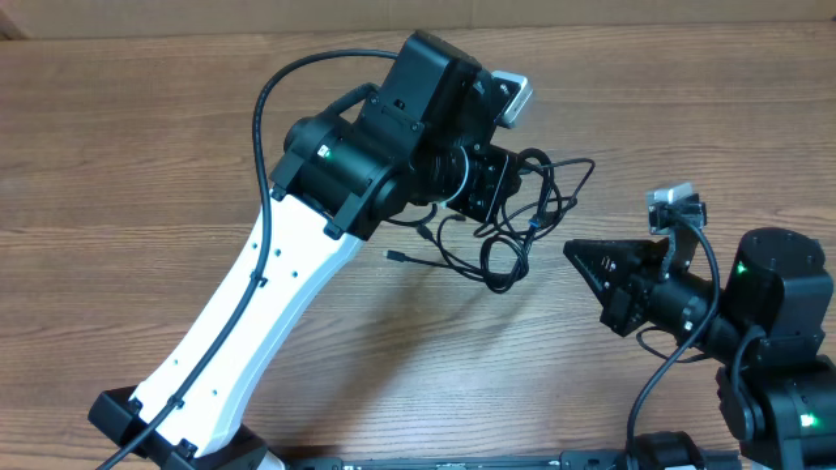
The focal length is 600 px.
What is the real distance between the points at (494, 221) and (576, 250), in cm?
12.7
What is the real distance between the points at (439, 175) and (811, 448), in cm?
33.1
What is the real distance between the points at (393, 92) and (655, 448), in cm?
52.8
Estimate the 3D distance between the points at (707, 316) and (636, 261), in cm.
7.4
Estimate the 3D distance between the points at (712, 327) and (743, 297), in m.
0.050
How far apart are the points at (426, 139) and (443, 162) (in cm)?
2.4
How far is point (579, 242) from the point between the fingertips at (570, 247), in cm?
1.2
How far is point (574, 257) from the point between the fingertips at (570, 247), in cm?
1.3
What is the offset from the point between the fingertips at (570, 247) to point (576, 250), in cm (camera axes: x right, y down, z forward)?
0.3, 0.2, -1.3
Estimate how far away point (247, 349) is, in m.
0.384
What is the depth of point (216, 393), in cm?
38.3
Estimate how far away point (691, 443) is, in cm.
69.3
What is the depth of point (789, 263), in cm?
43.2
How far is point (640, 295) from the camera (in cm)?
52.2
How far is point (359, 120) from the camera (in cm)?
43.8
